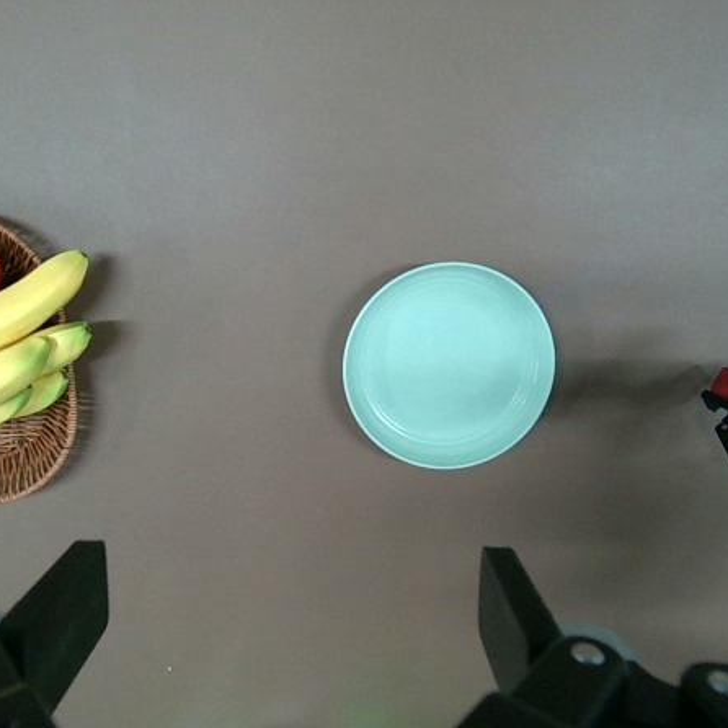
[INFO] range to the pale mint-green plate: 60.6 centimeters
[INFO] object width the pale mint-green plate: 19.8 centimeters
